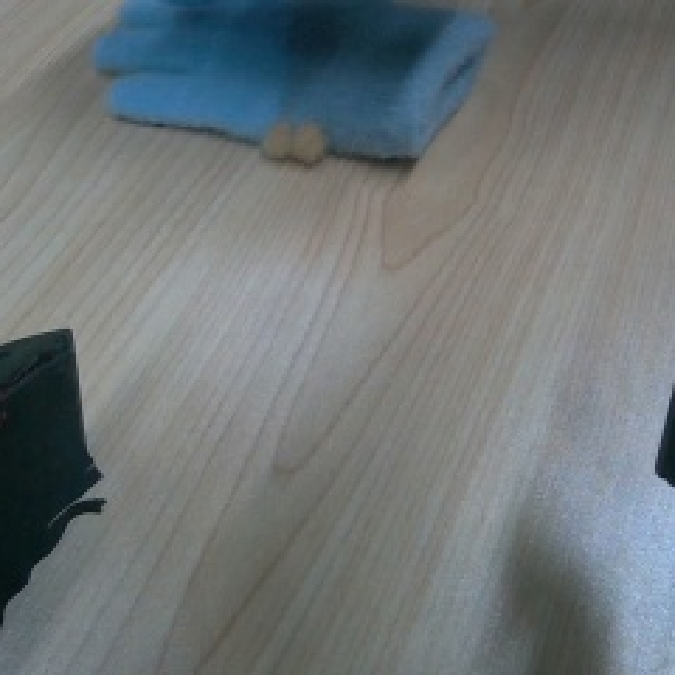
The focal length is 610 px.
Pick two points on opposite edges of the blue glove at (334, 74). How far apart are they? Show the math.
True size ≈ 12.5 cm
Endpoints: (97, 47), (469, 90)
Size in pixels = sqrt((469 - 97)^2 + (90 - 47)^2) = 374 px
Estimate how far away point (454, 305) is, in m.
0.15
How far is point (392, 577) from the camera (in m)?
0.12
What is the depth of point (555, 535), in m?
0.12
